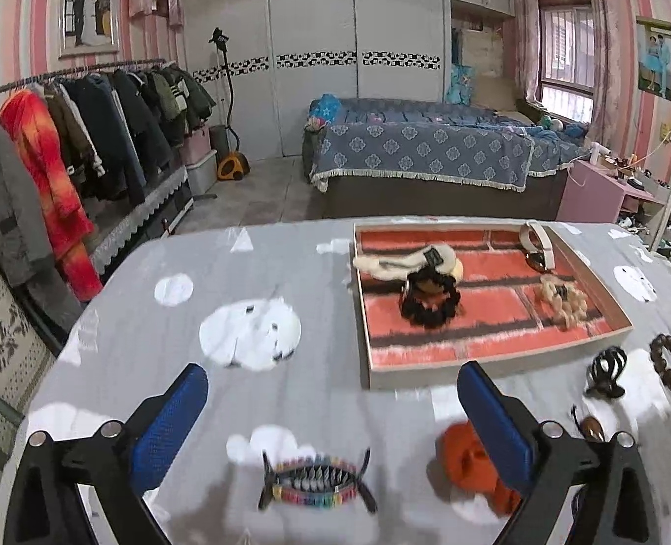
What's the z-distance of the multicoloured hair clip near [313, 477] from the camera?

17 centimeters

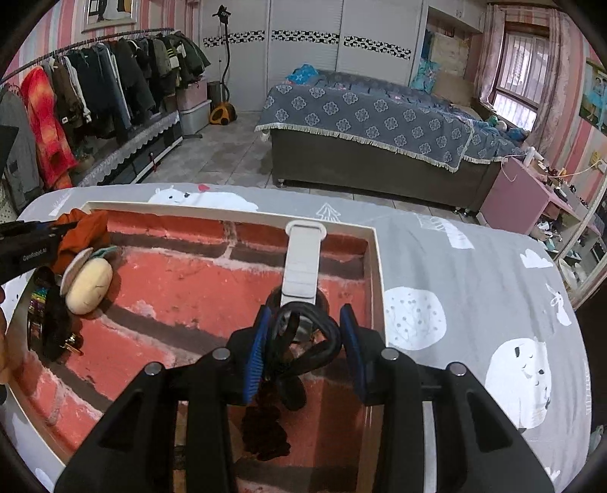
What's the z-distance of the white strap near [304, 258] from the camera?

14 centimeters

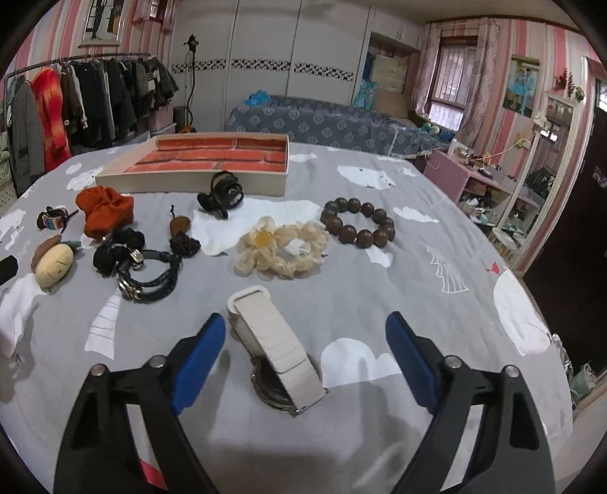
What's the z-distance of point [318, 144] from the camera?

160 centimeters

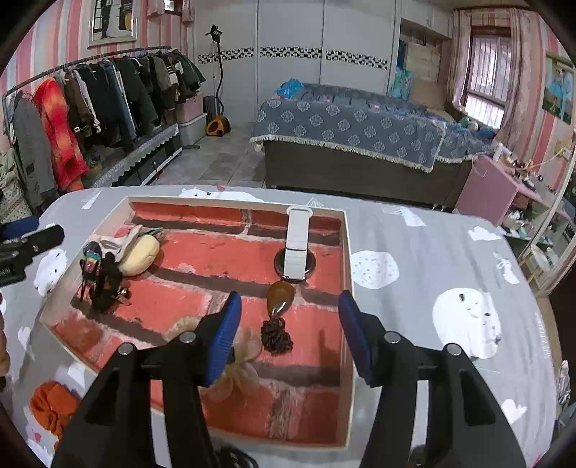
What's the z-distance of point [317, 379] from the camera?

15 centimeters

